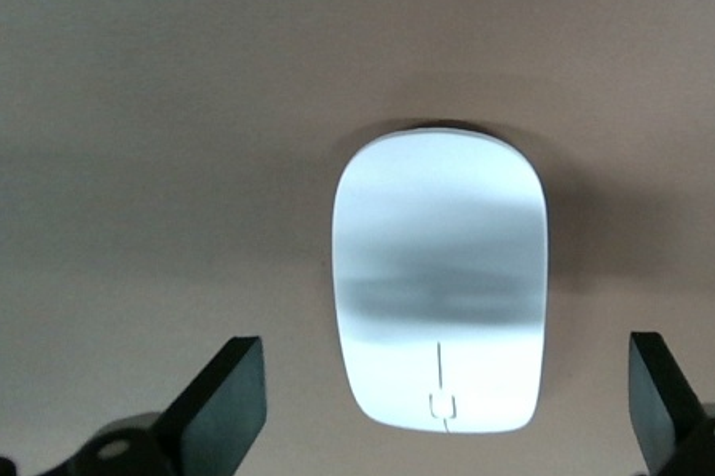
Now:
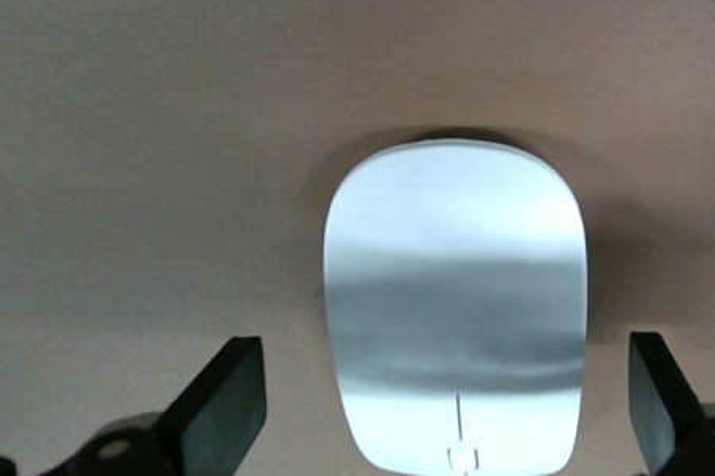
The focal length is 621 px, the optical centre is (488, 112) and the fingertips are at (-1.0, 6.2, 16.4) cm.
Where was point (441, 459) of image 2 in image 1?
[424, 406]
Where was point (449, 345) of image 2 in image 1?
[434, 303]
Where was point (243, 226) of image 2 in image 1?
[265, 197]
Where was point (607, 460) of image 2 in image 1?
[571, 426]
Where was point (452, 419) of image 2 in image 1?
[434, 367]
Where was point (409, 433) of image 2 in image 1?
[398, 383]
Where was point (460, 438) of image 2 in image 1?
[440, 386]
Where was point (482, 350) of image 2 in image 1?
[462, 302]
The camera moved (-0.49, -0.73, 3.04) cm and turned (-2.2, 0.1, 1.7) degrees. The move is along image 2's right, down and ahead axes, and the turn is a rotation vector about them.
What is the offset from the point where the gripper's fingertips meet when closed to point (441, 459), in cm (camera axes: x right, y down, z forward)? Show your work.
Match in image 1: (424, 406)
Lens distortion: small
Corrected for the turn = (424, 406) rotated by (2.2, -0.1, -1.7) degrees = (432, 379)
Disparity in y = 379 − 459 = -80 px
Pixels from centre = 379 − 112 = 267 px
Depth = (focal length × move down − pixels from centre × move ahead) / disparity = (621 × (-0.73) − 267 × 3.04) / (-80) = (-453.33 − 811.68) / (-80) = -1265.01 / (-80) = 15.8 cm
Right of the camera = (x − centre x) × depth / focal length = (441 − 488) × 15.8 / 621 = -1.2 cm
Down from the camera = (y − centre y) × depth / focal length = (459 − 112) × 15.8 / 621 = 8.8 cm
Offset = (right, down, depth) − fingertips = (-1.2, 8.8, 15.8) − (-1.0, 6.2, 16.4) = (-0.2, 2.6, -0.6) cm
Between the fingers? no
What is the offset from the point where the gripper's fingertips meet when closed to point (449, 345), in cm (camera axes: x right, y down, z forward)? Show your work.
Match in image 1: (434, 303)
Lens distortion: small
Corrected for the turn = (434, 303) rotated by (2.2, -0.1, -1.7) degrees = (439, 279)
Disparity in y = 279 − 345 = -66 px
Pixels from centre = 279 − 112 = 167 px
Depth = (focal length × move down − pixels from centre × move ahead) / disparity = (621 × (-0.73) − 167 × 3.04) / (-66) = (-453.33 − 507.68) / (-66) = -961.01 / (-66) = 14.6 cm
Right of the camera = (x − centre x) × depth / focal length = (449 − 488) × 14.6 / 621 = -0.9 cm
Down from the camera = (y − centre y) × depth / focal length = (345 − 112) × 14.6 / 621 = 5.5 cm
Offset = (right, down, depth) − fingertips = (-0.9, 5.5, 14.6) − (-1.0, 6.2, 16.4) = (0.1, -0.7, -1.8) cm
Between the fingers? yes
